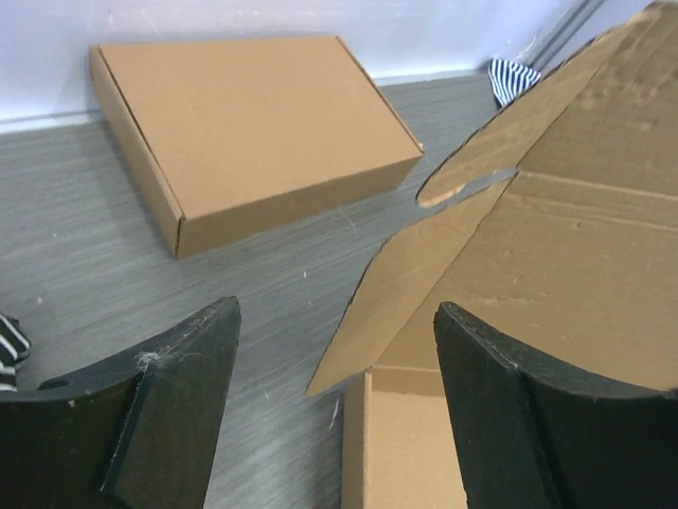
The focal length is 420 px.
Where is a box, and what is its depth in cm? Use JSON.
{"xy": [248, 137], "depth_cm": 35.4}
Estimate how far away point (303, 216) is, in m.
0.407
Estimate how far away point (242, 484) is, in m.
0.281
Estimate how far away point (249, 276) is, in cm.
35.8
